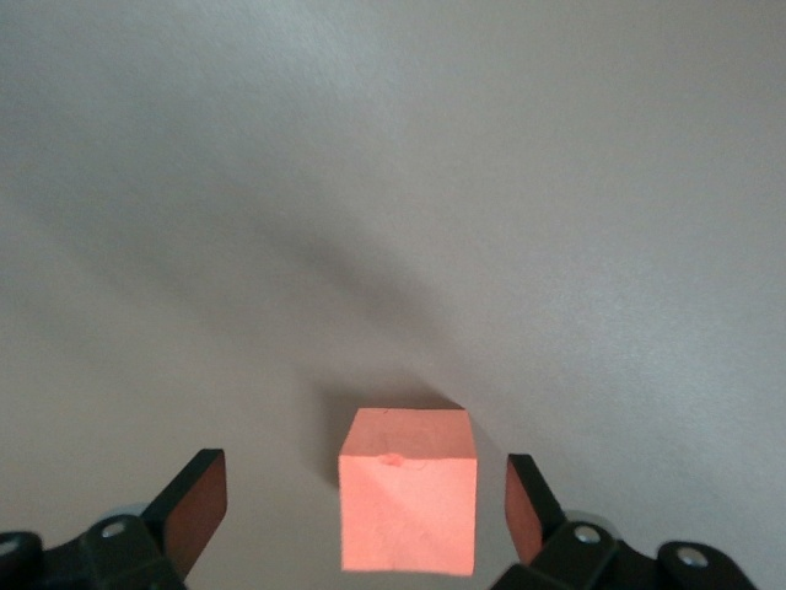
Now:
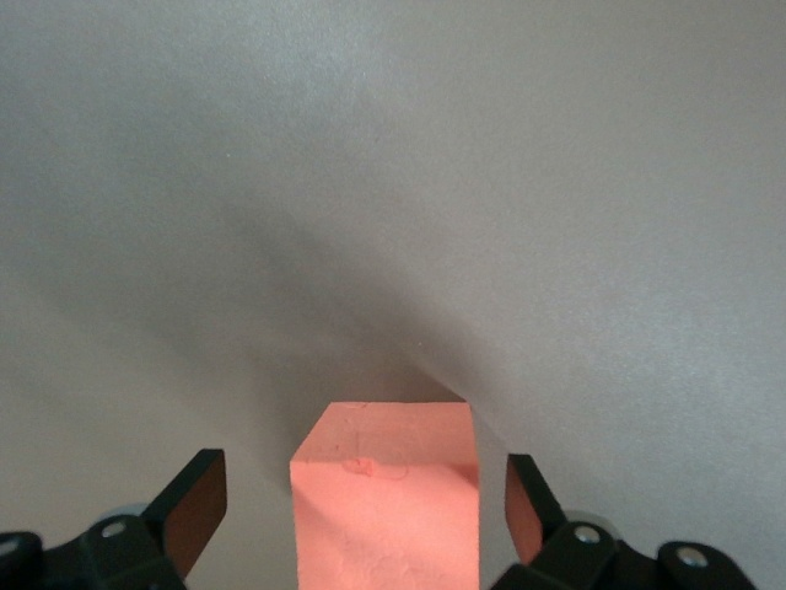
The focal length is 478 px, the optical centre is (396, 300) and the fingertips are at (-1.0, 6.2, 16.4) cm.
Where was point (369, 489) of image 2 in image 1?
[397, 476]
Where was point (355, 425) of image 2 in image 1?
[382, 427]
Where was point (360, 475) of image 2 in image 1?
[391, 466]
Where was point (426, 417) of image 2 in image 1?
[435, 421]
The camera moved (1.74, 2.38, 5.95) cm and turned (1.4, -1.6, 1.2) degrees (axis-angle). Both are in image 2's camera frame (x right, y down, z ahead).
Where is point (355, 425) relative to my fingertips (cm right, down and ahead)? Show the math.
Same point in image 1: (382, 427)
Lens distortion: small
Without the rotation = (382, 427) rotated by (-1.4, 1.6, -1.2) degrees = (398, 440)
Disparity in x = 398 − 355 = 43 px
Pixels from centre = 398 − 396 = 2 px
Depth = (focal length × move right − pixels from centre × move ahead) ÷ disparity = (478 × 1.74 − 2 × 5.95) ÷ 43 = (831.72 − 11.9) ÷ 43 = 819.82 ÷ 43 = 19.1 cm
Right of the camera = (x − centre x) × depth ÷ focal length = (355 − 396) × 19.1 ÷ 478 = -1.6 cm
Down from the camera = (y − centre y) × depth ÷ focal length = (425 − 300) × 19.1 ÷ 478 = 5.0 cm
From the fingertips = (right, down, depth) − fingertips = (-1.6, 5.0, 19.1) − (-1.0, 6.2, 16.4) = (-0.6, -1.2, 2.7) cm
If I closed now, would that point be between the fingertips? no
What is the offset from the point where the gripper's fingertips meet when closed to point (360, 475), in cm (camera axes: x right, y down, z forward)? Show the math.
Same point in image 1: (391, 466)
Lens distortion: small
Without the rotation = (391, 466) rotated by (-1.4, 1.6, -1.2) degrees = (408, 479)
Disparity in x = 408 − 360 = 48 px
Pixels from centre = 408 − 396 = 12 px
Depth = (focal length × move right − pixels from centre × move ahead) ÷ disparity = (478 × 1.74 − 12 × 5.95) ÷ 48 = (831.72 − 71.4) ÷ 48 = 760.32 ÷ 48 = 15.8 cm
Right of the camera = (x − centre x) × depth ÷ focal length = (360 − 396) × 15.8 ÷ 478 = -1.2 cm
Down from the camera = (y − centre y) × depth ÷ focal length = (475 − 300) × 15.8 ÷ 478 = 5.8 cm
From the fingertips = (right, down, depth) − fingertips = (-1.2, 5.8, 15.8) − (-1.0, 6.2, 16.4) = (-0.2, -0.4, -0.6) cm
If I closed now, would that point be between the fingertips? yes
